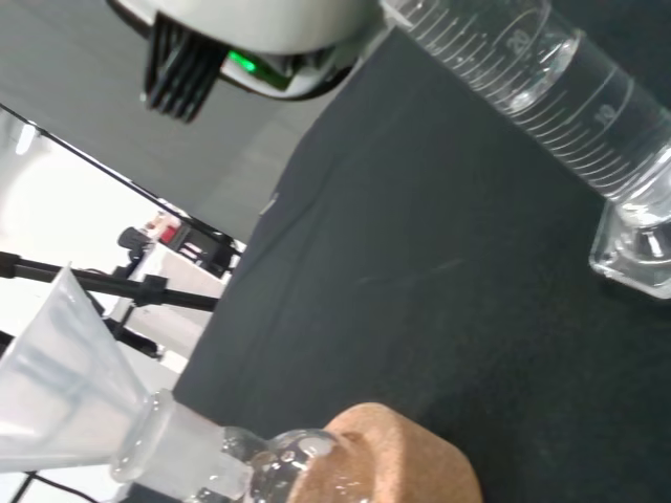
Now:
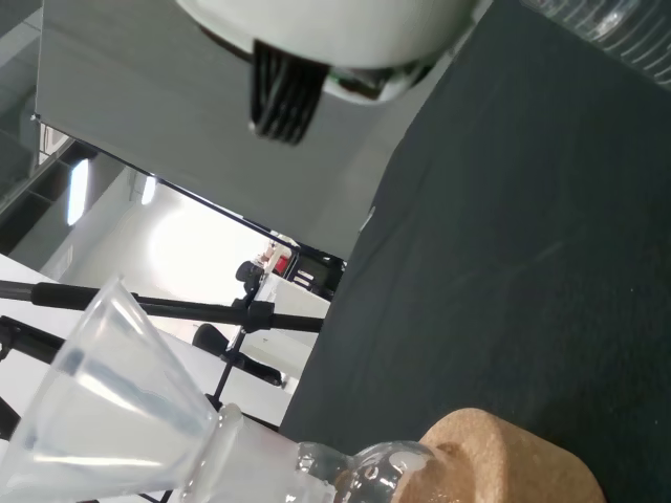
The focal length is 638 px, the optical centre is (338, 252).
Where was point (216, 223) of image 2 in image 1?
[100, 184]
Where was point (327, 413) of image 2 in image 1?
[219, 393]
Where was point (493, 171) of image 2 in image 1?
[400, 181]
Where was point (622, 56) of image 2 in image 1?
[532, 128]
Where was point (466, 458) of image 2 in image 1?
[367, 446]
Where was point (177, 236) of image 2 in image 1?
[56, 193]
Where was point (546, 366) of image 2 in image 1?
[437, 368]
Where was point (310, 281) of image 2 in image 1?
[198, 254]
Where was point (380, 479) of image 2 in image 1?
[293, 462]
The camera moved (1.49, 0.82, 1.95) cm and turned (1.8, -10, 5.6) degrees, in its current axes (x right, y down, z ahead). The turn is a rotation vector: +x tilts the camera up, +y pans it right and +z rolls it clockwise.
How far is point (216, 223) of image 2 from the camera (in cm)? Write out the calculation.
In image 1: (100, 184)
Lens distortion: small
Corrected for the turn = (100, 184) rotated by (-1.8, 10, -5.6) degrees = (216, 224)
Disparity in y = 224 - 223 = 1 px, too small to triangulate
Depth by eye ≈ 578.0 cm
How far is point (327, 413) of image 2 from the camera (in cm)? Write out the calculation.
In image 1: (219, 393)
Lens distortion: small
Corrected for the turn = (219, 393) rotated by (-1.8, 10, -5.6) degrees = (346, 417)
Disparity in x = 346 - 327 = 19 px
Pixels from centre = 346 - 338 = 8 px
Depth = (focal length * move right - pixels from centre * move ahead) / disparity = (638 * 1.49 - 8 * 1.95) / 19 = (950.62 - 15.6) / 19 = 935.02 / 19 = 49.2 cm
